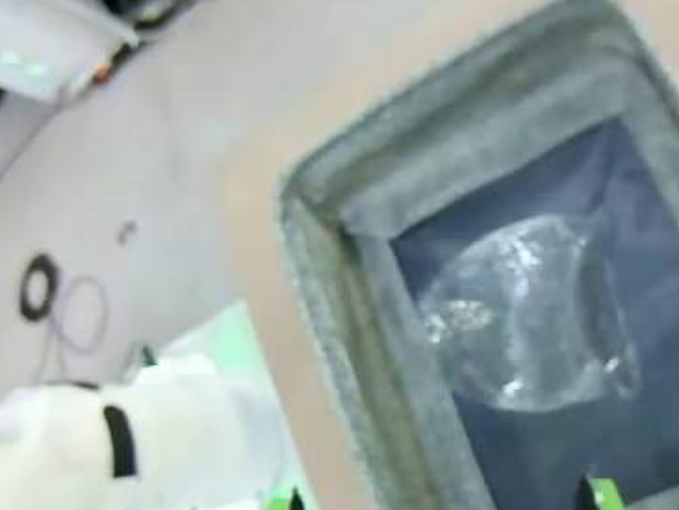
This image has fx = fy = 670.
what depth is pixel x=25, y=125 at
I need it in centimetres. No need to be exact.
248 centimetres from the camera.
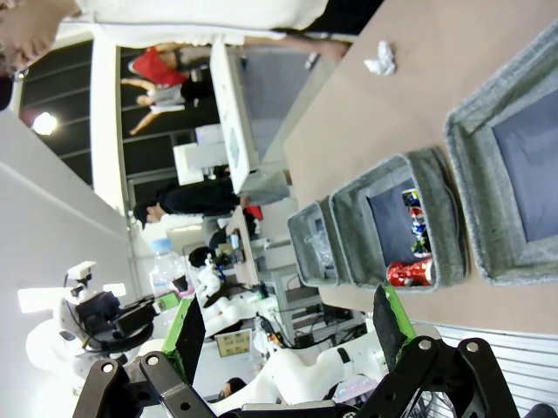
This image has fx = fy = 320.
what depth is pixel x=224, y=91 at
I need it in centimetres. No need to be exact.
208 centimetres from the camera.
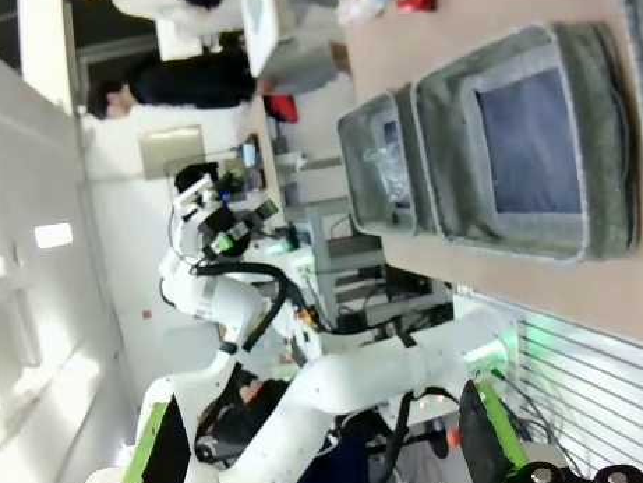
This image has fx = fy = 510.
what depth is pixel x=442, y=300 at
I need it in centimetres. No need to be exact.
276 centimetres from the camera.
